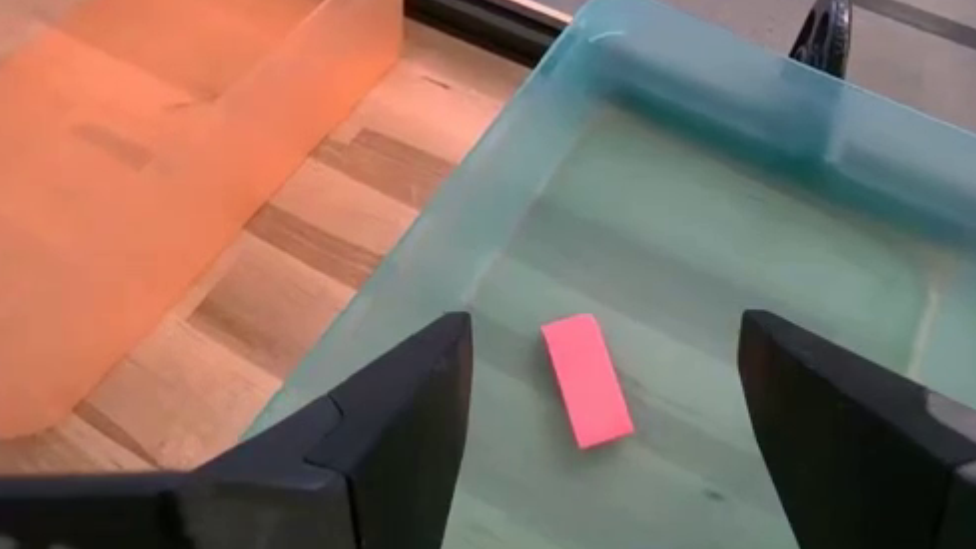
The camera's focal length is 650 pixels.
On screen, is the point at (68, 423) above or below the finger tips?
below
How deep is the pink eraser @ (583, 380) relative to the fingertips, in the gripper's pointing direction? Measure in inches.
4.3in
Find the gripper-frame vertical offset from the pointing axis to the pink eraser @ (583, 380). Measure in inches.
down: 3.3in
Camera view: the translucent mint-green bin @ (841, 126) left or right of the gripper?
right
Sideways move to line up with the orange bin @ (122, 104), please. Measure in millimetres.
left: 217mm
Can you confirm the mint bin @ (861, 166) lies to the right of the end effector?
yes
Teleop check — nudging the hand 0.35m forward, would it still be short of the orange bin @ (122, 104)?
no
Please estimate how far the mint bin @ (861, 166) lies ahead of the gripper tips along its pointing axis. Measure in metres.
0.166m
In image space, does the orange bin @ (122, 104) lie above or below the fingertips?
above
